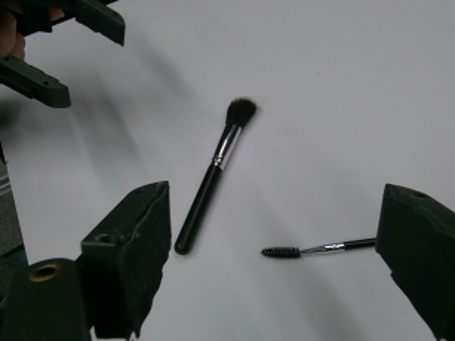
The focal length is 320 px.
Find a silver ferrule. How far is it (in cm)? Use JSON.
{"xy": [233, 129], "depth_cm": 28.7}
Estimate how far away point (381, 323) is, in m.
0.195
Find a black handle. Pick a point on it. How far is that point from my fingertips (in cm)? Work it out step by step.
Where the fingertips would meet: pixel (268, 196), depth ≈ 11.2 cm
Black handle: pixel (188, 230), depth ≈ 23.7 cm
Ahead = object depth − fingertip depth = 23.7 − 11.2 = 12.5 cm
Right of the fingertips ≈ -4.8 cm
Down from the fingertips ≈ 3.2 cm
Distance = √(ahead² + right² + down²) = √(12.5² + (-4.8)² + 3.2²) = 13.8 cm
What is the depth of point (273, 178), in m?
0.261
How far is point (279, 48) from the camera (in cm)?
35.0
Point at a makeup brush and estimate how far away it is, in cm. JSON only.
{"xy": [242, 108], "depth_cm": 29.5}
